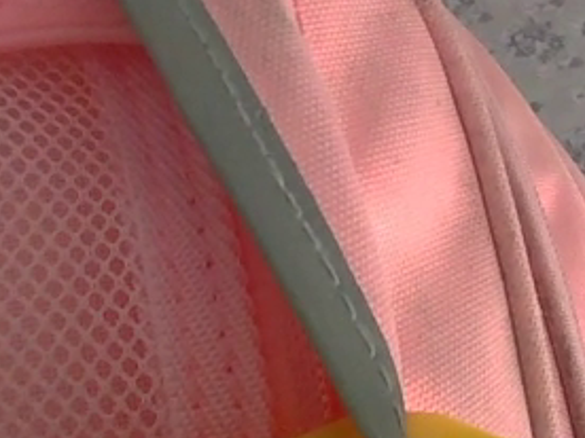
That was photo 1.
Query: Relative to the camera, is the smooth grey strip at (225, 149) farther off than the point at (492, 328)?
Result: no
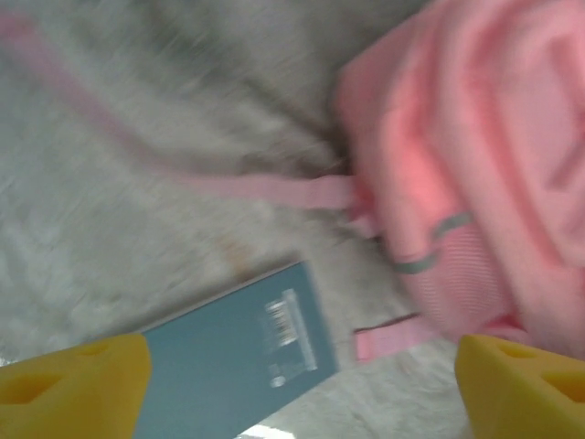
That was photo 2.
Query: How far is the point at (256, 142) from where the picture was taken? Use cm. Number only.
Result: 25.5
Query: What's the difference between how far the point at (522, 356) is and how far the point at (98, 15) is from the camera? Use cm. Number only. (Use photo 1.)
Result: 2.3
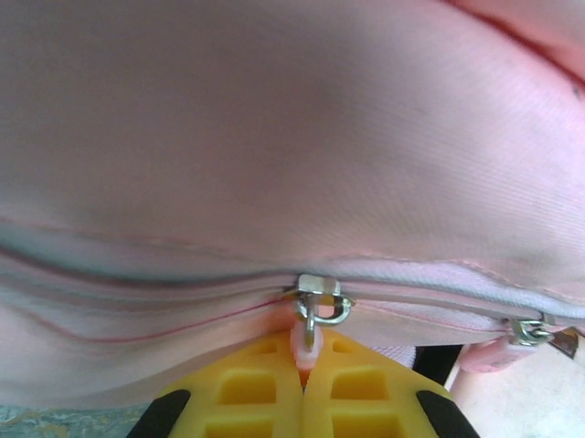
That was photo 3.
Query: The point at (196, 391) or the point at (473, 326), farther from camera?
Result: point at (473, 326)
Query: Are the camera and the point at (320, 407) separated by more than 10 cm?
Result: no
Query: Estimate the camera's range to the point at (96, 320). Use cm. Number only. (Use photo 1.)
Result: 9.7
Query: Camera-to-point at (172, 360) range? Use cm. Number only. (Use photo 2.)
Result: 21.7
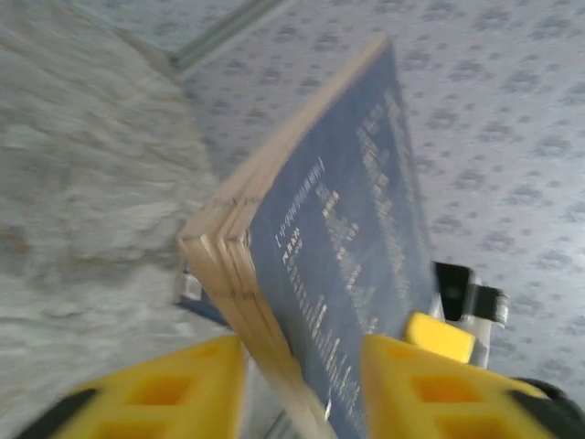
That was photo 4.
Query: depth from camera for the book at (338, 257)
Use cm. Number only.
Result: 11.1
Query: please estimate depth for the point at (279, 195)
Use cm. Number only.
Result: 8.3
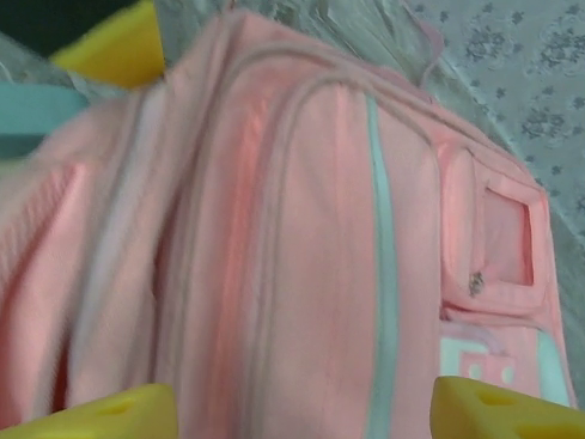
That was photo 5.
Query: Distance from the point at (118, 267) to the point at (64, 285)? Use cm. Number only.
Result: 2.0
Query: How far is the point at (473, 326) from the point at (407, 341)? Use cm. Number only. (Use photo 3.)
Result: 2.0
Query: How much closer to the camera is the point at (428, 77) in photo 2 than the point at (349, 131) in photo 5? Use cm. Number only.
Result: 3.8
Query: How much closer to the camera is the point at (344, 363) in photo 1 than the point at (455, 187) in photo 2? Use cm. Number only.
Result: 13.7
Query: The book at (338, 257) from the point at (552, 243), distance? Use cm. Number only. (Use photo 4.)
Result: 62.8
